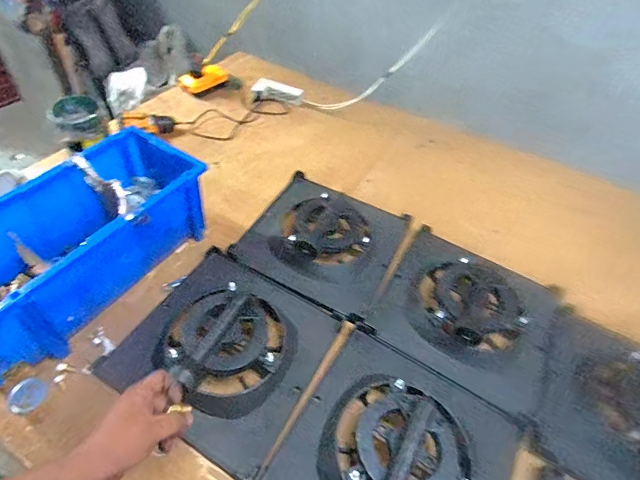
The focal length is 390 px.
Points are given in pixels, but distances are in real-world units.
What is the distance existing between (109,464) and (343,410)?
33.0cm

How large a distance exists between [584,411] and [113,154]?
2.997 feet

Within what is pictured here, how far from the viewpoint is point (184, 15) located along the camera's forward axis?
1406 mm

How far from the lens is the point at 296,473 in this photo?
55.2cm

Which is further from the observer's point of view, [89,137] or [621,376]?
[89,137]

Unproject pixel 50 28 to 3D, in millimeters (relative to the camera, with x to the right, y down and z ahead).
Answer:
(-968, -759, 1351)

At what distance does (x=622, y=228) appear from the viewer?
3.200 feet

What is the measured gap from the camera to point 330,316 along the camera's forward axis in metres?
0.732

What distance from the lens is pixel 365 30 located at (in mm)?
1233

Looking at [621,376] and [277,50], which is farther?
[277,50]

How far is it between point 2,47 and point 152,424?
214.9 cm

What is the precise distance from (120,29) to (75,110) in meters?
0.704

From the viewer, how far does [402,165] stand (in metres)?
1.061

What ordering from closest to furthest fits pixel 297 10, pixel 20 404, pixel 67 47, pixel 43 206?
pixel 20 404 < pixel 43 206 < pixel 297 10 < pixel 67 47

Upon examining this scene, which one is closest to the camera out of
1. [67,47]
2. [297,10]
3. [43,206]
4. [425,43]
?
[43,206]

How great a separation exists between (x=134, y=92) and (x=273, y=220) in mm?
861

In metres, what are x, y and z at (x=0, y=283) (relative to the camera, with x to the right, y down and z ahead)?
(-0.549, 0.075, 0.641)

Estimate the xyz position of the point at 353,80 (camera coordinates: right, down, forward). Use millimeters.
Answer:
(109, -530, 1314)

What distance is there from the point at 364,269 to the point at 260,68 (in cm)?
83.9

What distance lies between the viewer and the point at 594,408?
0.645 meters

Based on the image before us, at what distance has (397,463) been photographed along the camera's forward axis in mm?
500

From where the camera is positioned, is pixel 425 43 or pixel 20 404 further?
pixel 425 43

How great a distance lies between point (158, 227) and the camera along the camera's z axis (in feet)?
2.242
